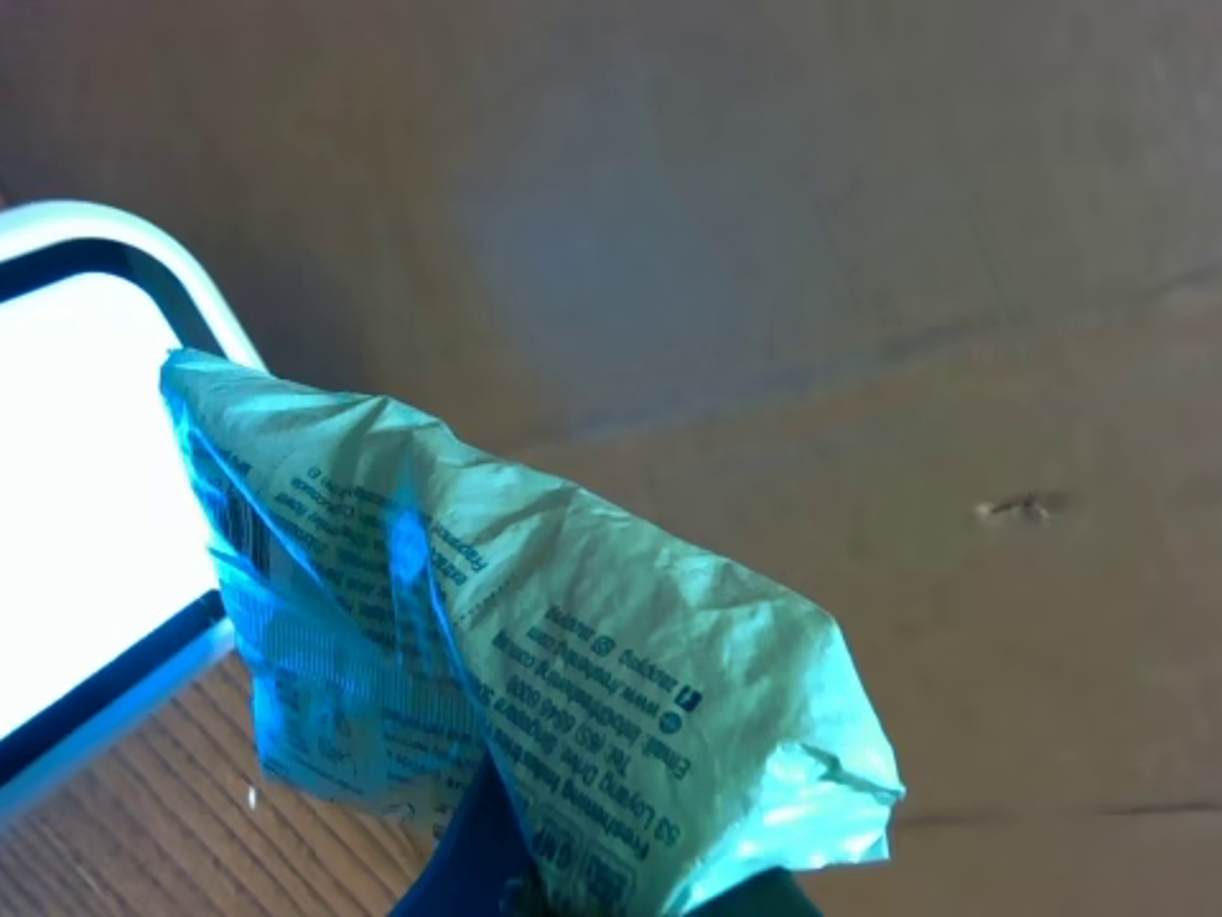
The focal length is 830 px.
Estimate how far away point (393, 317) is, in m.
0.22
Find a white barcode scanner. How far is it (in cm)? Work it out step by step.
Position in the image: (26, 612)
Endpoints: (43, 205), (43, 793)
Span in pixels = 793 − 205 = 588 px
Real span ≈ 10.1 cm
Depth = focal length × real span / span in pixels = 830 × 10.1 / 588 = 14.3 cm
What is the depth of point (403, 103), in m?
0.19
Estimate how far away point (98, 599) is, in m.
0.14
